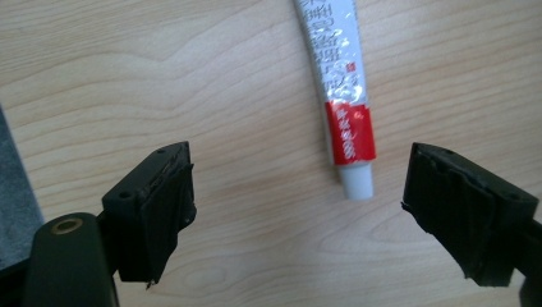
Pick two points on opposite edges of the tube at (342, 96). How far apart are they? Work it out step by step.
True size ≈ 2.0 cm
Edge pixels: (321, 101), (366, 91)
Size in the image = √((366 - 321)² + (101 - 91)²) = 46 px
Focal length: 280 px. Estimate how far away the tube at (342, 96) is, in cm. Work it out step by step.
Distance from the camera = focal length · true size / size in the image = 280 · 2.0 / 46 = 12.2 cm
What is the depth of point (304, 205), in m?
0.15
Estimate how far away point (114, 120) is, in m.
0.14
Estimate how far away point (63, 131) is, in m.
0.15
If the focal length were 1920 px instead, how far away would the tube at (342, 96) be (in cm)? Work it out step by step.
Distance from the camera = focal length · true size / size in the image = 1920 · 2.0 / 46 = 83.5 cm
